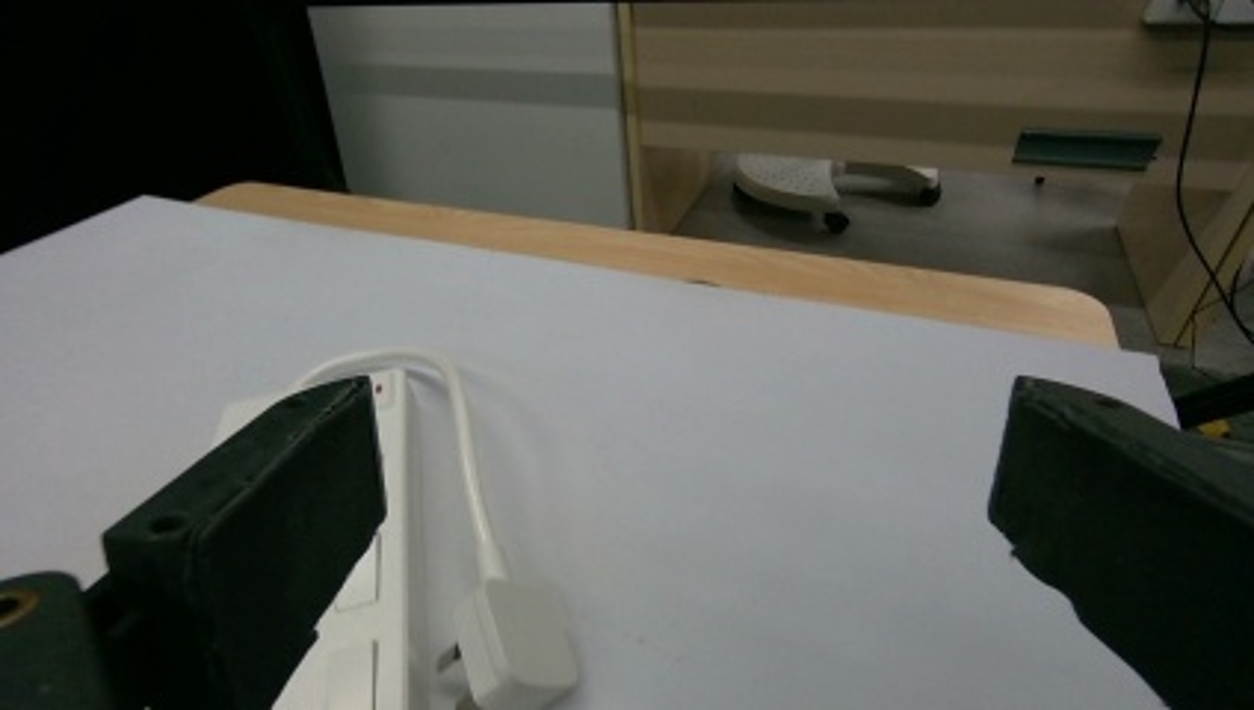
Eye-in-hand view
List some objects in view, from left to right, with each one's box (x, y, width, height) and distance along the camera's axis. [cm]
1. white power strip: [216, 370, 201, 340], 19.9 cm
2. white power plug: [438, 580, 139, 130], 19.0 cm
3. white office chair base: [733, 154, 207, 80], 182.2 cm

